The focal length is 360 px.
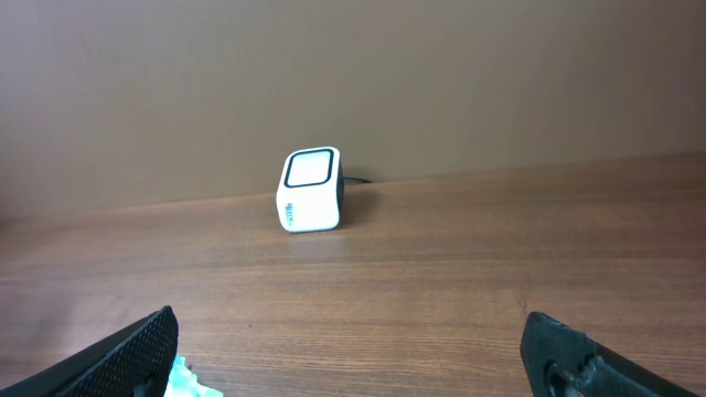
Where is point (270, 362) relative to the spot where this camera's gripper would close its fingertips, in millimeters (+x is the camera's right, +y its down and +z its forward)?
(-71, 114, 226)

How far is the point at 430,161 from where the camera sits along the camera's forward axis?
23.89 inches

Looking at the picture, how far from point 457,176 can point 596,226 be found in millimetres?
224

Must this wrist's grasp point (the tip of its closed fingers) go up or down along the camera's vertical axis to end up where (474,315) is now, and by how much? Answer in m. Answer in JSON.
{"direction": "down", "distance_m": 0.073}

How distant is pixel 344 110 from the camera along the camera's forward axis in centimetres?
59.0

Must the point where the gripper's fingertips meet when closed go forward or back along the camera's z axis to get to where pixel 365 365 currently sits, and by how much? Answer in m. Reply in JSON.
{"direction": "forward", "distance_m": 0.204}

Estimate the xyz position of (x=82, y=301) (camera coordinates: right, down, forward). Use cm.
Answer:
(-35.2, 13.8, 46.6)

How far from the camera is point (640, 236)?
0.379 m

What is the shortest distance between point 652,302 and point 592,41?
36.7 centimetres

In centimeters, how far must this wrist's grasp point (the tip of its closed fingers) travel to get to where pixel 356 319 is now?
26.8

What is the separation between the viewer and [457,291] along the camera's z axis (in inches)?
14.03

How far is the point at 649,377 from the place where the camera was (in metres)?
0.061

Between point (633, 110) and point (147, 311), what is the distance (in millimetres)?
713

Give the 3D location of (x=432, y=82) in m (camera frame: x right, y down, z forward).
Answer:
(0.128, -0.176, 0.548)

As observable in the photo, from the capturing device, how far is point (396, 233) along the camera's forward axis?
0.474 m

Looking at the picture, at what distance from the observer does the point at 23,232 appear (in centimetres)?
74.0

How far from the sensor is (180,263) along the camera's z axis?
0.510 meters

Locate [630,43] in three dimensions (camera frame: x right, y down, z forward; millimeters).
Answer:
(382, -209, 483)

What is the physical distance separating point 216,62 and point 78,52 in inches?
10.06

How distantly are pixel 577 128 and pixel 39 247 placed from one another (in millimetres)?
950

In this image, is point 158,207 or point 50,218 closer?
point 158,207

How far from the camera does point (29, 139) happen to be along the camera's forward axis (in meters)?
0.720

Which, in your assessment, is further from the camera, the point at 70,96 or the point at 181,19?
the point at 70,96

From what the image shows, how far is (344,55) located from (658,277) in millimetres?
470

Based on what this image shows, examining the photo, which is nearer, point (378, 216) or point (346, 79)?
point (378, 216)

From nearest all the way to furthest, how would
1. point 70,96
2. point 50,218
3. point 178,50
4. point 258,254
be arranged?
point 258,254 < point 178,50 < point 70,96 < point 50,218

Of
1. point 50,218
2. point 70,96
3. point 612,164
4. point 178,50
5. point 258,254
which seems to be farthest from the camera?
point 50,218
